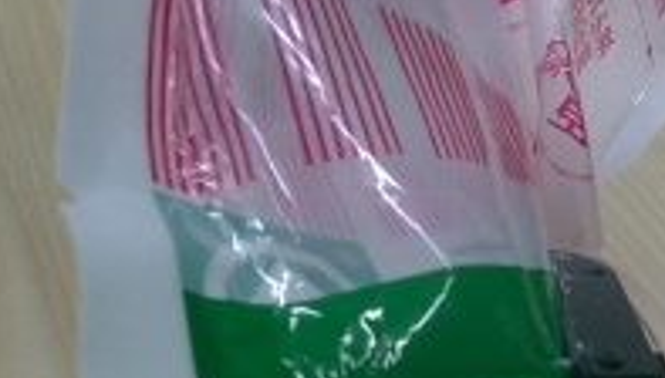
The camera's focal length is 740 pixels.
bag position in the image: <322, 281>
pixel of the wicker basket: can't see any wicker basket
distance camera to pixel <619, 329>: 0.086 m
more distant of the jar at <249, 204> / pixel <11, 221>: no jar in this image
